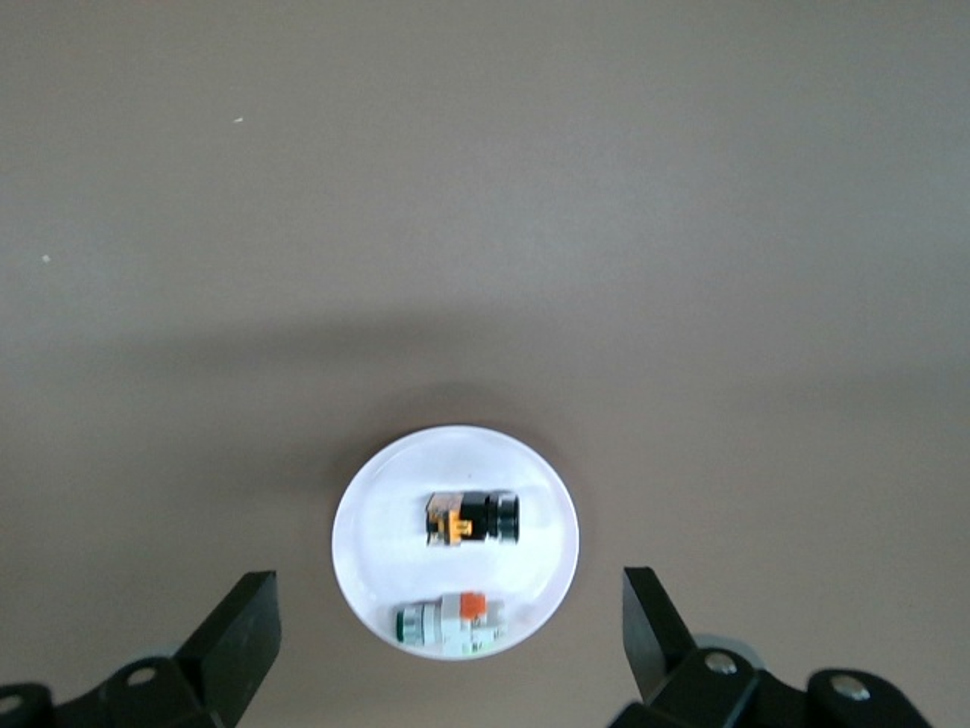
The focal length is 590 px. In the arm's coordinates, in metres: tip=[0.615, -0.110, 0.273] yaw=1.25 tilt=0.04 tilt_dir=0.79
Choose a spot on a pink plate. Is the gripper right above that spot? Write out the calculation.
Pink plate: pixel (372, 531)
Where the gripper would land: (457, 397)
Gap right in the image ≈ -0.067 m
Gap up in the image ≈ -0.101 m
Image right, in the arm's axes = (cos(yaw), sin(yaw)) = (cos(1.25), sin(1.25)) = (0.315, 0.949)
Image up, in the arm's axes = (-sin(yaw), cos(yaw)) = (-0.949, 0.315)
Move = gap right · image right + gap up · image up = -0.067 · (0.315, 0.949) + (-0.101) · (-0.949, 0.315) = (0.075, -0.095) m
Goal = tip + move = (0.615, -0.110) + (0.075, -0.095) = (0.690, -0.205) m
Distance to move = √(0.075² + (-0.095)²) = 0.121 m
Lined up (within 0.02 m)? 0.121 ≥ 0.02, so no
